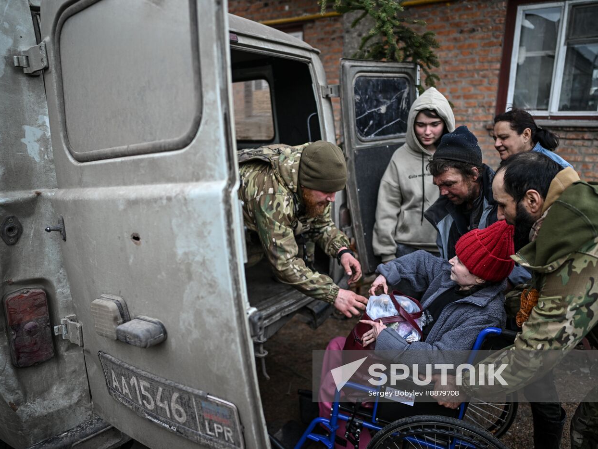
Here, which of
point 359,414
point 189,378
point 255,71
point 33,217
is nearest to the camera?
point 189,378

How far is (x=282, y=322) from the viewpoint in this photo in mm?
2580

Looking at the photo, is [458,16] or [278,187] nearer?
[278,187]

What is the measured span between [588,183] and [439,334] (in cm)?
85

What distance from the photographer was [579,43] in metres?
5.74

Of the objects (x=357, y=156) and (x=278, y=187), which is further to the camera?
(x=357, y=156)

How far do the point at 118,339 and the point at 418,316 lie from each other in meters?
1.32

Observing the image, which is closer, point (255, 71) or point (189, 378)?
point (189, 378)

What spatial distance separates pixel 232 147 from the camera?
1.20m

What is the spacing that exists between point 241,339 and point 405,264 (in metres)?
1.33

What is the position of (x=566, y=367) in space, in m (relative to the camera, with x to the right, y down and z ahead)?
(2.06, 1.10, 3.36)

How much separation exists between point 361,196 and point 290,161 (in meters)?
1.02

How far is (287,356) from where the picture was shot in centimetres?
368

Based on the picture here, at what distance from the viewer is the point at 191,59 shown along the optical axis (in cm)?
120

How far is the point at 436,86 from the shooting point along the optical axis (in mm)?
6388

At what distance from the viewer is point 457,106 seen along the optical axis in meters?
6.34

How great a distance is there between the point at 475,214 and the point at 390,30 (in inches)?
73.1

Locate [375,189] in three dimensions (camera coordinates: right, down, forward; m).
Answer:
(0.59, -0.27, 3.31)

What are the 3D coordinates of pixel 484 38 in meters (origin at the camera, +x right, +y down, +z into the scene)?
(2.56, -2.57, 6.01)

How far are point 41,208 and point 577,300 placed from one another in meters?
2.00

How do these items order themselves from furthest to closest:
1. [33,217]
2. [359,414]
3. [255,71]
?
[255,71], [359,414], [33,217]

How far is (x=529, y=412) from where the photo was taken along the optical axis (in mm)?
2956

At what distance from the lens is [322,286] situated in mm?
2174
